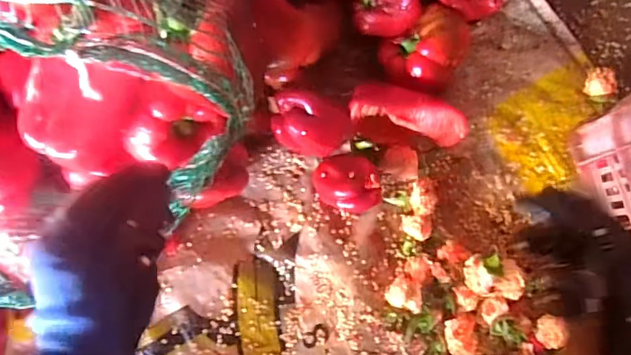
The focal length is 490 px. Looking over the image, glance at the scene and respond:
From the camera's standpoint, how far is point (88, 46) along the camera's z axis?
30.2cm

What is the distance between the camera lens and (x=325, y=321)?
0.551m

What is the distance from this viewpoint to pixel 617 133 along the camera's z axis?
472 mm

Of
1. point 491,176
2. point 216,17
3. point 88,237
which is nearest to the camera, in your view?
point 88,237

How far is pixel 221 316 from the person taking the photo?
55.8cm

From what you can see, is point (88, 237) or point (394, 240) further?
point (394, 240)

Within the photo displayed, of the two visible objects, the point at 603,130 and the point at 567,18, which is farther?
the point at 567,18

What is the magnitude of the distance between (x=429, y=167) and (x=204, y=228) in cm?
27.5

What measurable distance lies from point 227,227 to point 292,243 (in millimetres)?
78

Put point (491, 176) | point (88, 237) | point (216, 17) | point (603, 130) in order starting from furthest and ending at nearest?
1. point (491, 176)
2. point (603, 130)
3. point (216, 17)
4. point (88, 237)

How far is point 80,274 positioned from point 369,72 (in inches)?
16.46

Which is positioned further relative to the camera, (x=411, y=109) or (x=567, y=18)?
(x=567, y=18)

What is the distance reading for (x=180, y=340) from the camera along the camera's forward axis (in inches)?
21.91

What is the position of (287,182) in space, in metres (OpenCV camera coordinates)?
(-0.033, 0.006, 0.583)

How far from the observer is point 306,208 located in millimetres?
572

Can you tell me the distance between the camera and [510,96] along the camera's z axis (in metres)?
0.584

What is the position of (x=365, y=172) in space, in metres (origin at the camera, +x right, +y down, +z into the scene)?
(0.054, -0.005, 0.520)

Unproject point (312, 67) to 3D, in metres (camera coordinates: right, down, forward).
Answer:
(-0.002, -0.133, 0.594)

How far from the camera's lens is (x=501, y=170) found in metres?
0.570

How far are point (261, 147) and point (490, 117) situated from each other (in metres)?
0.281

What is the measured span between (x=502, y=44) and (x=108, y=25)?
18.25 inches

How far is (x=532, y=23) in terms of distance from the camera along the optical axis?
0.587 metres

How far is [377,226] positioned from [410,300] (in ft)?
0.301
